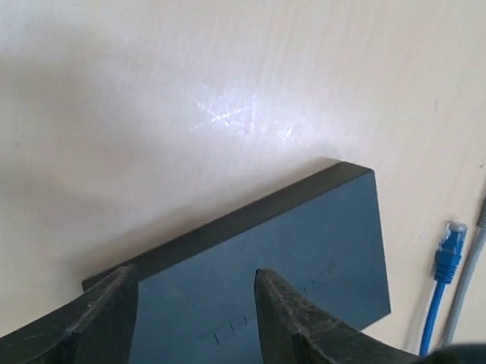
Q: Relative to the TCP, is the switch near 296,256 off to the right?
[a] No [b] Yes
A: b
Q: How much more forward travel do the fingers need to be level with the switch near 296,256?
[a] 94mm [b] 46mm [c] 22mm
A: b
